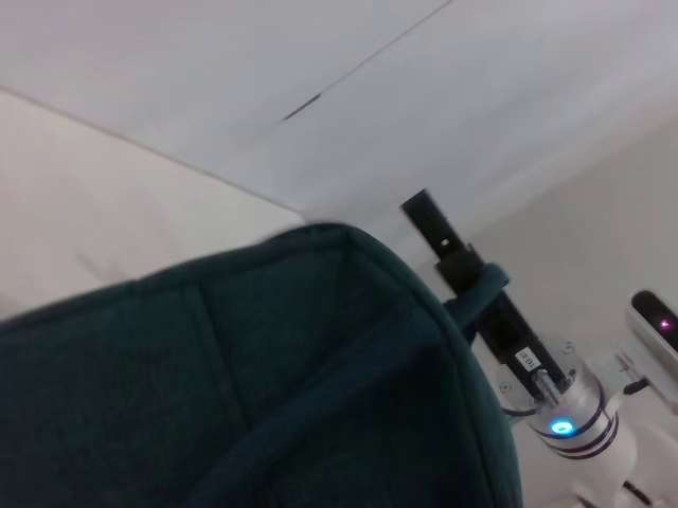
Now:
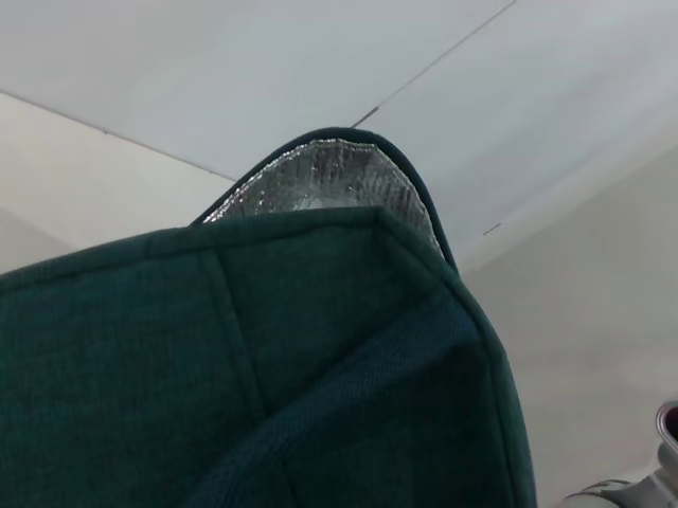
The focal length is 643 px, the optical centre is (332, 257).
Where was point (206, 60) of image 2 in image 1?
[139, 32]
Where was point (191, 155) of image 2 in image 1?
[125, 129]
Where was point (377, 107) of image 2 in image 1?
[319, 94]
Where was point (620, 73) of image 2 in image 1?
[563, 75]
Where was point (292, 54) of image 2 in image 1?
[232, 32]
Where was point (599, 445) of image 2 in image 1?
[531, 437]
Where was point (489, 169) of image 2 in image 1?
[435, 163]
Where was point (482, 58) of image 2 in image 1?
[427, 51]
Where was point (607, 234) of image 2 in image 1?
[549, 233]
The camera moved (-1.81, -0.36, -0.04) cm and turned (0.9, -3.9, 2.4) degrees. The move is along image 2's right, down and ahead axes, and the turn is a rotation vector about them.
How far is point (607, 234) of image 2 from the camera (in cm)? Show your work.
In image 1: (549, 233)
Lens distortion: small
With the camera's turn undone = (549, 233) rotated by (-0.9, 3.9, -2.4) degrees = (598, 232)
Parallax in x = 598 - 607 = -9 px, too small to triangulate
Depth by eye: about 147.2 cm
